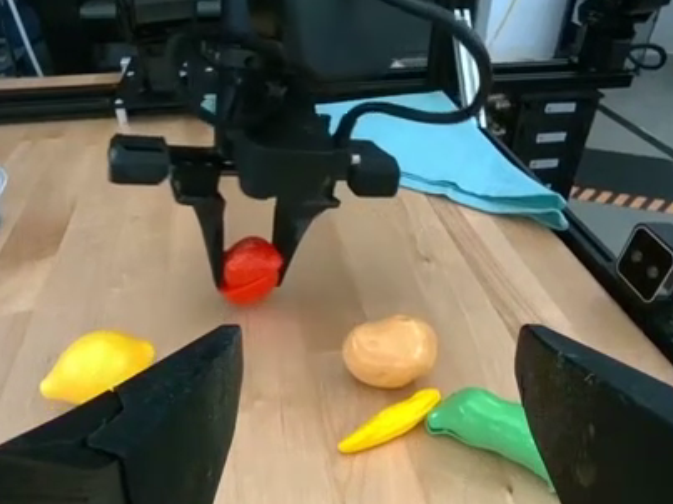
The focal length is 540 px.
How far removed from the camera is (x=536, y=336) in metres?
0.10

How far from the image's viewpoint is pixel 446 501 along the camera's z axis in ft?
0.89

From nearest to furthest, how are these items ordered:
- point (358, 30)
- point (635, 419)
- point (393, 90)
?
point (635, 419) < point (358, 30) < point (393, 90)

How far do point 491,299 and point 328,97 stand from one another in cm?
39.4

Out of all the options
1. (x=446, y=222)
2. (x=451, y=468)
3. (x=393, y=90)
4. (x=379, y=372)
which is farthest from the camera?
(x=393, y=90)

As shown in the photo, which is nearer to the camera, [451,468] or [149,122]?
[451,468]

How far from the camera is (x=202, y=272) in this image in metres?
0.42

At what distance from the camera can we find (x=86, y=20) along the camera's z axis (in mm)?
891

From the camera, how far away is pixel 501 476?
282 mm

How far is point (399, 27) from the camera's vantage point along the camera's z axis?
259 mm

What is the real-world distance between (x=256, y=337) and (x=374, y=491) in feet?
0.43

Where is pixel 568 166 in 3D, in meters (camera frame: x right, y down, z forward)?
(0.349, -0.129, 0.822)

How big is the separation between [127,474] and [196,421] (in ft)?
0.07

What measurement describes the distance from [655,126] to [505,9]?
116.4 centimetres

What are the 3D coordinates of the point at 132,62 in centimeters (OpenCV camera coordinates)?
(-28.8, -26.8, 75.9)

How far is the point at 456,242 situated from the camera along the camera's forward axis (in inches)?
18.05

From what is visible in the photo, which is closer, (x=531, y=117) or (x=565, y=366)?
(x=565, y=366)

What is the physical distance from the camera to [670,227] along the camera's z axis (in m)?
0.38

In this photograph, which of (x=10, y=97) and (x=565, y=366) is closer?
(x=565, y=366)

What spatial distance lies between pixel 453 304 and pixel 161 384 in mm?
336

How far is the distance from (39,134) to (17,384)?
0.40m

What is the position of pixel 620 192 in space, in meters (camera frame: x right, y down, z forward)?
(1.199, -0.250, 2.303)

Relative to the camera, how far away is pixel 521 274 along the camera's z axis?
42.6cm
